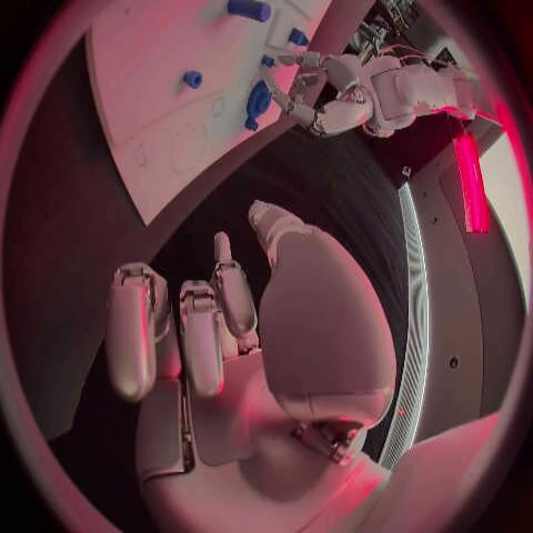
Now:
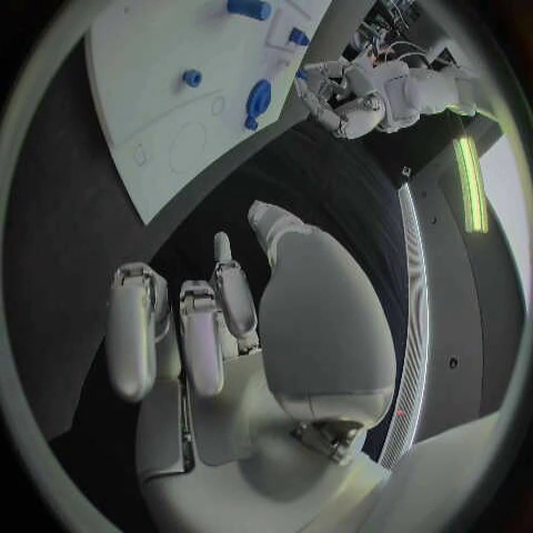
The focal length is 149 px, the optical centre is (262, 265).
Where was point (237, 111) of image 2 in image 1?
[237, 112]
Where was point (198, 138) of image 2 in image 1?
[198, 139]
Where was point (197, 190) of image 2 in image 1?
[197, 190]
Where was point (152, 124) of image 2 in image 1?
[153, 125]
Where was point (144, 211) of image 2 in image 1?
[145, 212]
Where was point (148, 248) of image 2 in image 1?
[148, 248]
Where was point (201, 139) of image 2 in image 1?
[202, 140]
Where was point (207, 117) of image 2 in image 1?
[207, 117]
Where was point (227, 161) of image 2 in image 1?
[227, 162]
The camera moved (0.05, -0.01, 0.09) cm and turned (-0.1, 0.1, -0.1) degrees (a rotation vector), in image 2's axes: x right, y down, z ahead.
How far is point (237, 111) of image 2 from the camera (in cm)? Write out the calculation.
In image 1: (237, 112)
Lens distortion: too large to triangulate
Depth ≈ 19.3 cm
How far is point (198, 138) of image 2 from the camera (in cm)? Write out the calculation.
In image 1: (198, 139)
Lens distortion: too large to triangulate
Depth ≈ 16.7 cm
